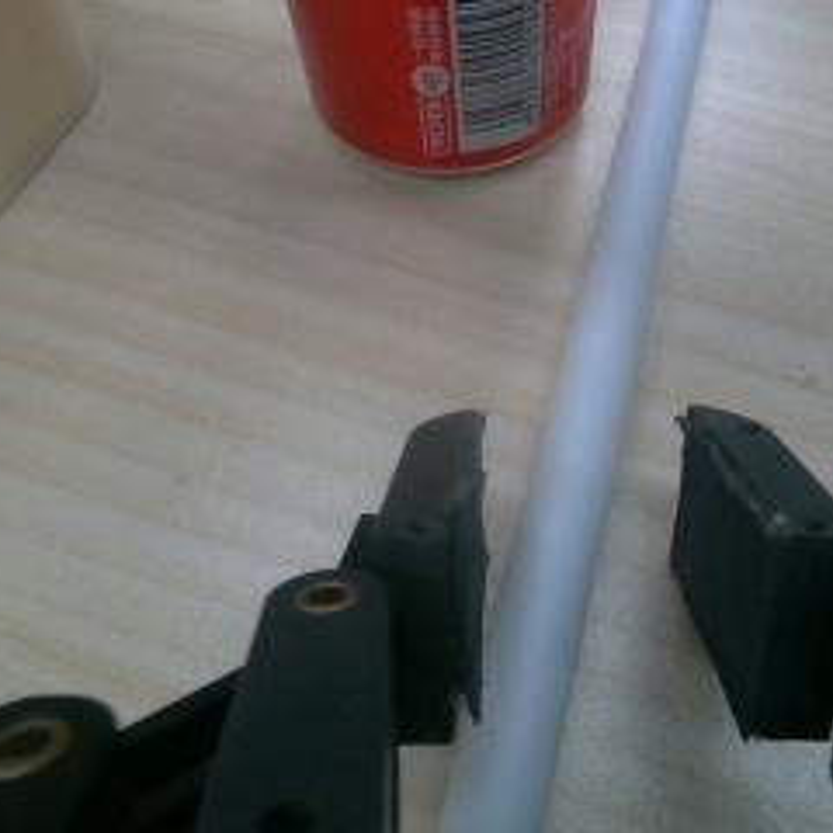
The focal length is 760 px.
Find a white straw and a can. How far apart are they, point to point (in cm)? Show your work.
White straw: pixel (511, 747), depth ≈ 9.9 cm
Can: pixel (449, 78), depth ≈ 12.3 cm
Offset across the image ≈ 9.9 cm
Depth offset = 12.3 - 9.9 = 2.4 cm
Total distance = sqrt(offset across the image^2 + depth offset^2) = sqrt(9.9^2 + 2.4^2) = 10.2 cm
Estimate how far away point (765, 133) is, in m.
0.153
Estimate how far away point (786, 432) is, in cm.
12.1
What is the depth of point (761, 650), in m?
0.071
